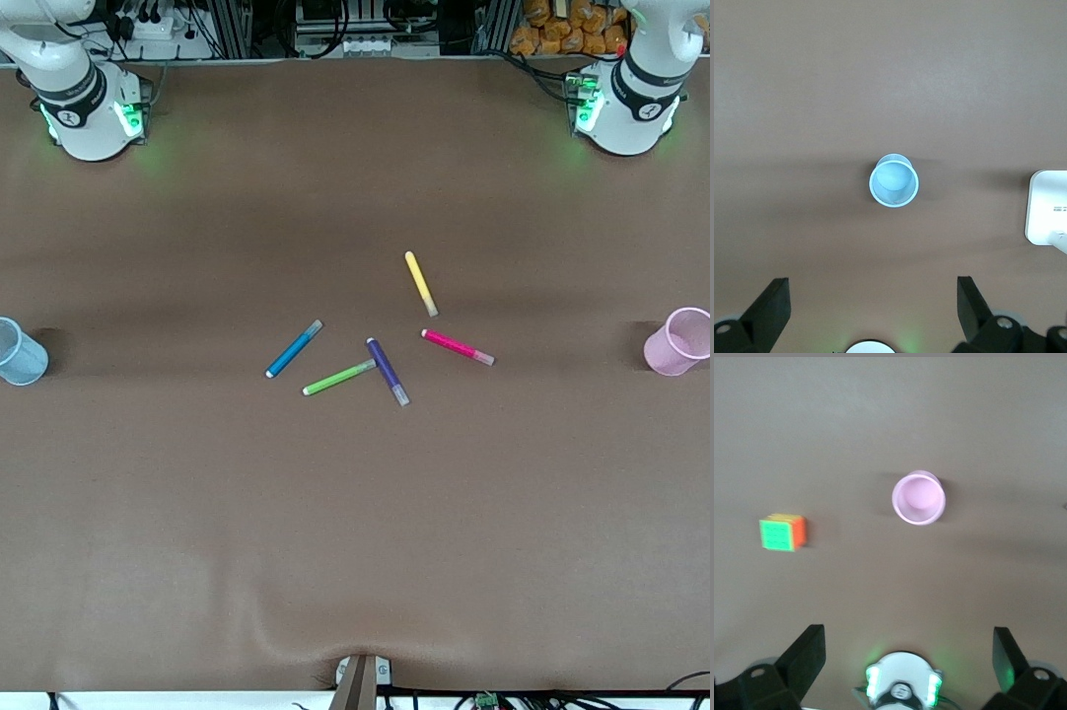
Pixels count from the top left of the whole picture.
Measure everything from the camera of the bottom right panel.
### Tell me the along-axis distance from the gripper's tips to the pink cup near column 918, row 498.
43.7 centimeters

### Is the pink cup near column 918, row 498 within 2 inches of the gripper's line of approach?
No

